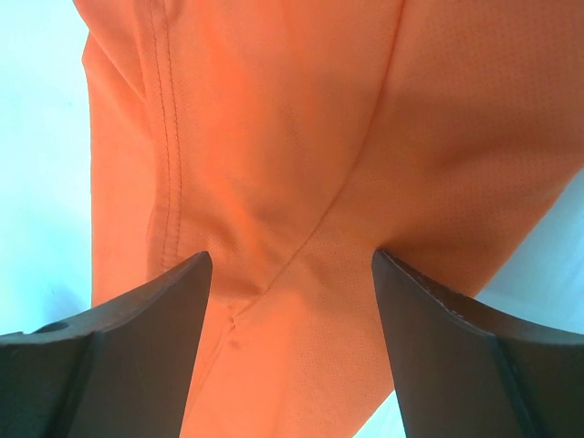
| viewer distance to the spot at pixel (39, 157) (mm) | 322 |
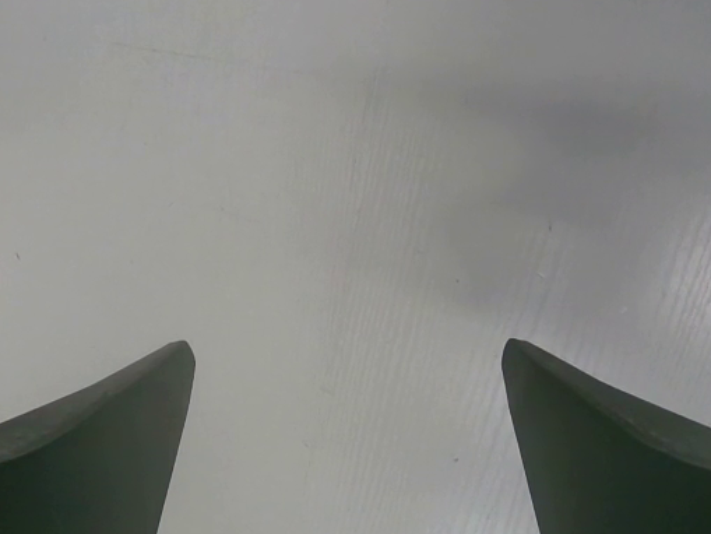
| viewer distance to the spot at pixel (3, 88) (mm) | 418 |
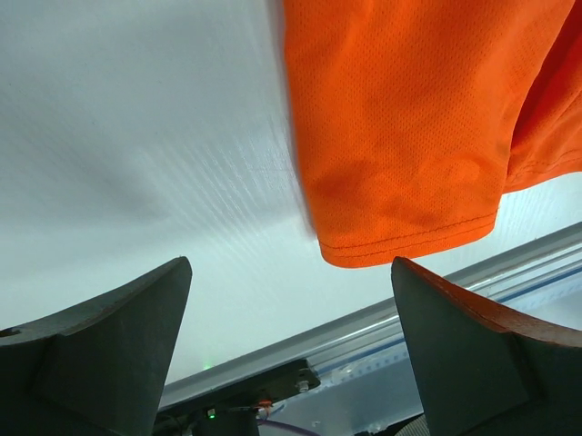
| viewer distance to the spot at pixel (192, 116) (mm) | 131 |
